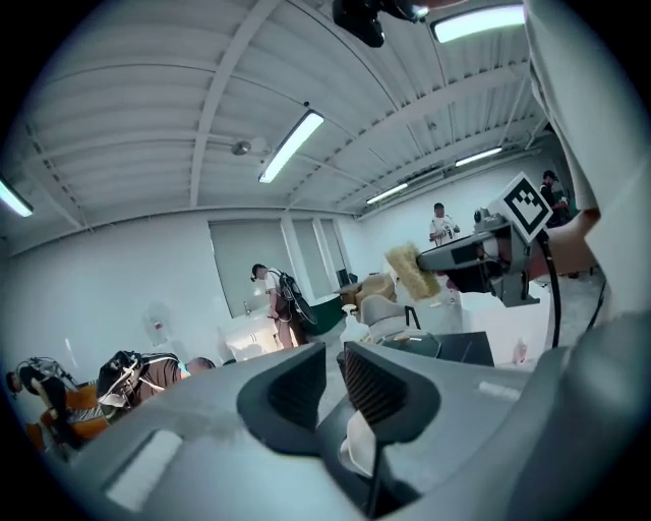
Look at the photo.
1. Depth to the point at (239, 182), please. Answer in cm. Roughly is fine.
Estimated at 207 centimetres.
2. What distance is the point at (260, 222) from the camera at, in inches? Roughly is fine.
It's roughly 117 inches from the lens.
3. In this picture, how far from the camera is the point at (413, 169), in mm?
Looks like 2705 millimetres.
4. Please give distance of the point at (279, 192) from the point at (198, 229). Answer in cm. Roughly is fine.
I'd say 163 centimetres.
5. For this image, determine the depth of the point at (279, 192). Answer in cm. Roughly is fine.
Depth: 282 centimetres.
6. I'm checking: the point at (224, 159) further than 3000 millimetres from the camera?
no
